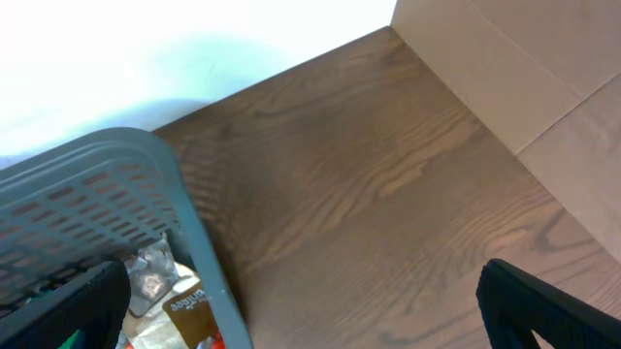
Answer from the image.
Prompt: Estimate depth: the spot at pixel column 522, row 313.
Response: 72 millimeters

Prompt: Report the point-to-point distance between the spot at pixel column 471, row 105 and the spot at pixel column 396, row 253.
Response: 351 millimeters

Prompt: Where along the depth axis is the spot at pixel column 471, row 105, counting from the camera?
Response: 644 millimeters

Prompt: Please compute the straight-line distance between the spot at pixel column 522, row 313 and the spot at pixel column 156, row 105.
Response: 645 millimeters

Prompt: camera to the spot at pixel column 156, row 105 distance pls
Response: 597 millimeters

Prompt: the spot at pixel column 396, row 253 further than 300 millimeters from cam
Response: yes

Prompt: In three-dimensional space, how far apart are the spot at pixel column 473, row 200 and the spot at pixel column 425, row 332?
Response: 245 millimeters

